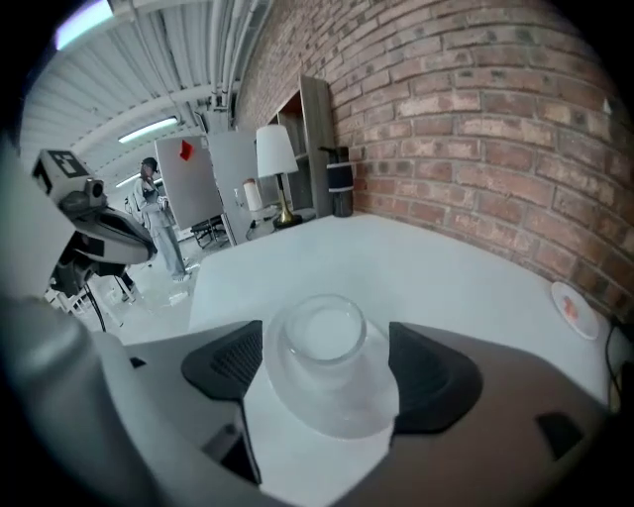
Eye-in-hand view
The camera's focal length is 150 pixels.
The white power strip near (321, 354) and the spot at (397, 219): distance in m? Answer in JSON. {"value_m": null}
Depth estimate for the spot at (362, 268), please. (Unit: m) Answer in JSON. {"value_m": 0.280}
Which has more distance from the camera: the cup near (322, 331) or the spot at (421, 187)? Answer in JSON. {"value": "spot at (421, 187)"}
